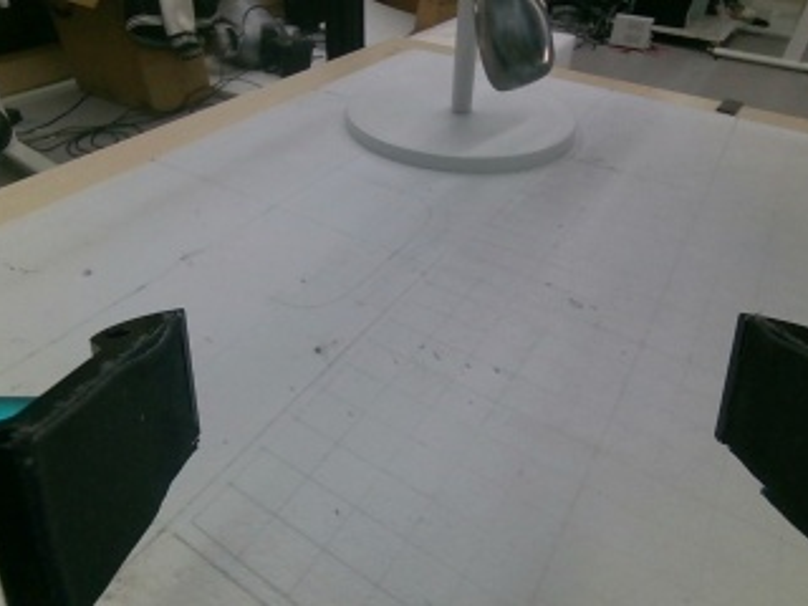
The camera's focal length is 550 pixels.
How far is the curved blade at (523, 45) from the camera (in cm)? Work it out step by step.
Physical size: about 5.0 cm
Opposite edges: (481, 45), (551, 45)
Size in the image = 551 - 481 = 70 px
Distance from the camera = focal length * physical size / size in the image = 550 * 5.0 / 70 = 39.3 cm
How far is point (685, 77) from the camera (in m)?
2.599
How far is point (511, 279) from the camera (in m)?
0.326
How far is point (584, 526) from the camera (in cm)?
20.8
